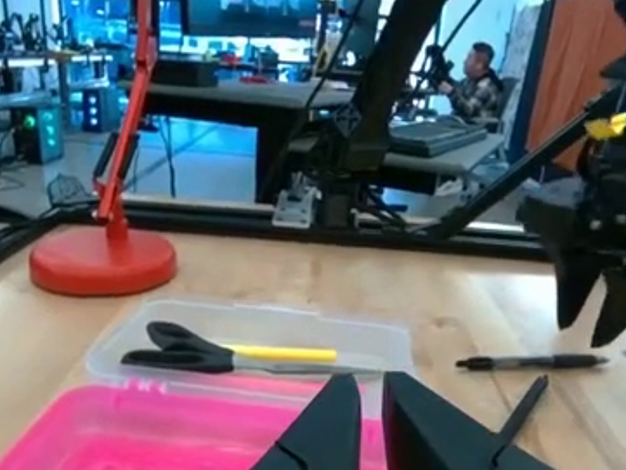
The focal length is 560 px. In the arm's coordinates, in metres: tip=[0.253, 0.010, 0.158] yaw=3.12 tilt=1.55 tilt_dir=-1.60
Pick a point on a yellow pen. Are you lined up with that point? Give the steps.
Yellow pen: at (278, 354)
Where the gripper would land if it went straight down: below the image
Offset right in the image ≈ -0.027 m
Offset up in the image ≈ 0.309 m
Image right, in the arm's axes = (cos(yaw), sin(yaw)) = (cos(3.12), sin(3.12)) = (-1.000, 0.022)
Image up, in the arm's axes = (-sin(yaw), cos(yaw)) = (-0.022, -1.000)
Move = offset right × image right + offset up × image up = -0.027 × (-1.000, 0.022) + 0.309 × (-0.022, -1.000) = (0.020, -0.310) m
New position = tip + move = (0.253, 0.010) + (0.020, -0.310) = (0.273, -0.300) m
Distance to move = √(0.020² + (-0.310)²) = 0.311 m
Lined up (within 0.02 m)? 0.311 ≥ 0.02, so no
